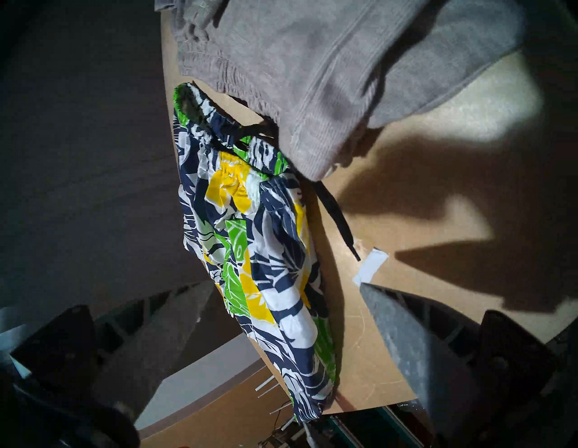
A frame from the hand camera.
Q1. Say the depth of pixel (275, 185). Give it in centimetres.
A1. 15.8 centimetres

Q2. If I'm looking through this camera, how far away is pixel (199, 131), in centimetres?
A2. 25.6 centimetres

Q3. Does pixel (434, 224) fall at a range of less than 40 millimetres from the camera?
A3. No

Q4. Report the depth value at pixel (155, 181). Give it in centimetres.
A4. 104.9 centimetres

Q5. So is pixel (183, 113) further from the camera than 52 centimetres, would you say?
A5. No

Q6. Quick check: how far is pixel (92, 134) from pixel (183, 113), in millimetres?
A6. 831 millimetres

